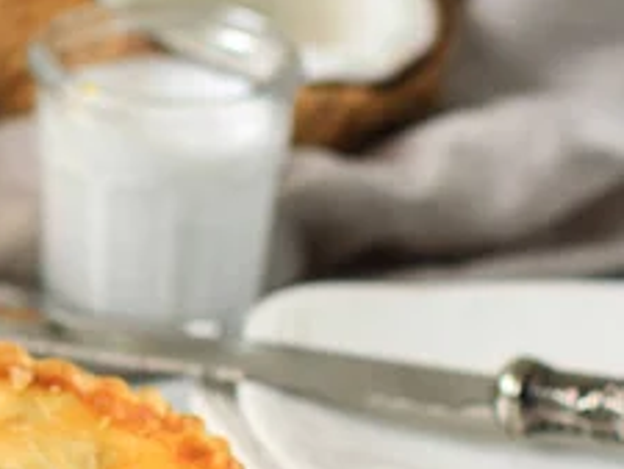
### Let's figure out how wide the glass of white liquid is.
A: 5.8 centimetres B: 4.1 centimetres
A: 5.8 centimetres

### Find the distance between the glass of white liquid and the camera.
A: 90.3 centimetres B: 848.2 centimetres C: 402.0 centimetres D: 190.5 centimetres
A: 90.3 centimetres

